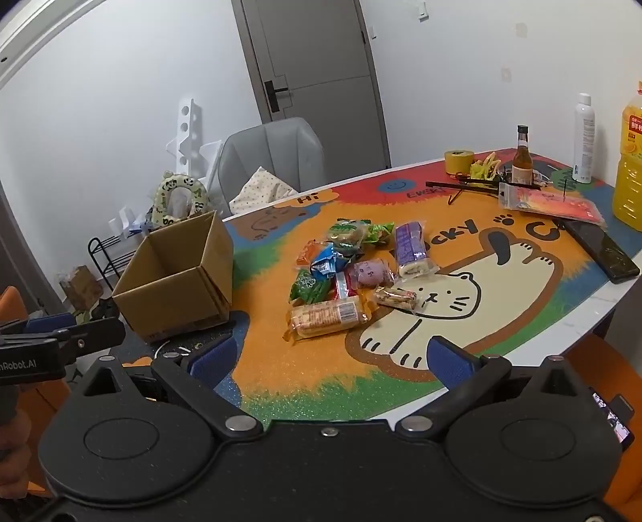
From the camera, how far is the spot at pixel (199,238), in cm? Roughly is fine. Estimated at 54 cm.
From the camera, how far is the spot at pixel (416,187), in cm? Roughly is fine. Estimated at 68 cm.
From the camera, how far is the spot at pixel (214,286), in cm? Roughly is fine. Estimated at 38 cm.
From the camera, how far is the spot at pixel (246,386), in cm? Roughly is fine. Estimated at 32 cm.
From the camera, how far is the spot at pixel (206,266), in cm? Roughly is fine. Estimated at 38 cm.
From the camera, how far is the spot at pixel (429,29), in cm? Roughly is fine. Estimated at 107 cm.
